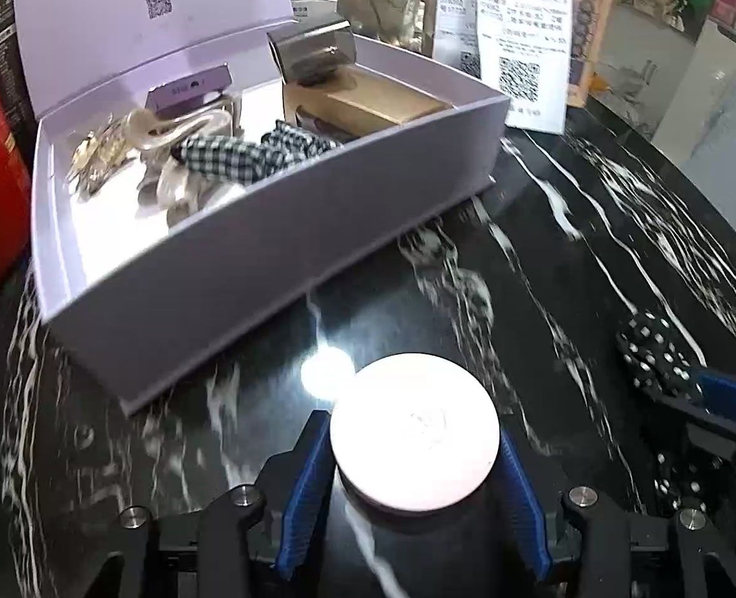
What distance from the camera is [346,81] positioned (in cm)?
20.4

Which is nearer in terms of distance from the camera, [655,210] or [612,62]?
[655,210]

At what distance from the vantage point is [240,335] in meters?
0.147

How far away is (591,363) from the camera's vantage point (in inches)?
5.66

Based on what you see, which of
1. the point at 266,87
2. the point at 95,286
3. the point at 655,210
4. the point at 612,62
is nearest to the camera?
the point at 95,286

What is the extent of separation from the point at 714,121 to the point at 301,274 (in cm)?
168.5

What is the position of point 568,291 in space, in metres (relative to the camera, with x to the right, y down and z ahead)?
(0.095, -0.005, 0.167)

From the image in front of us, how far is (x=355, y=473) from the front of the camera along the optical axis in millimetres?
96

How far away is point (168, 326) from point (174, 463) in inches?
1.88

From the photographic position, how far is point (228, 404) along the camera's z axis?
0.131 meters

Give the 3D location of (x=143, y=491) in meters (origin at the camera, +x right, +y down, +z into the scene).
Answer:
(-0.082, 0.065, 0.108)

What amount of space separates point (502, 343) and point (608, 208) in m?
0.143

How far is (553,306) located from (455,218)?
67 millimetres

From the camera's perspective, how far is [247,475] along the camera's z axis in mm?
116

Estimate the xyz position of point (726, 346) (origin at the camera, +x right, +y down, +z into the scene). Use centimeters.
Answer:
(20.3, 2.4, 15.0)

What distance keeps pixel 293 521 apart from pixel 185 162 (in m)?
0.148

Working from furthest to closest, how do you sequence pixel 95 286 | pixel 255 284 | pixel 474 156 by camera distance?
pixel 474 156, pixel 255 284, pixel 95 286

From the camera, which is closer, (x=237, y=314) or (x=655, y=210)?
(x=237, y=314)

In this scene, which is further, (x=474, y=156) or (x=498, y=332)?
(x=474, y=156)

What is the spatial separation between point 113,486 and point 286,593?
0.073 m

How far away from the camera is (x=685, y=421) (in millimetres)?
101

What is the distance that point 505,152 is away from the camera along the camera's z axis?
242mm

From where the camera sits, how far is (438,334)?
0.496 ft
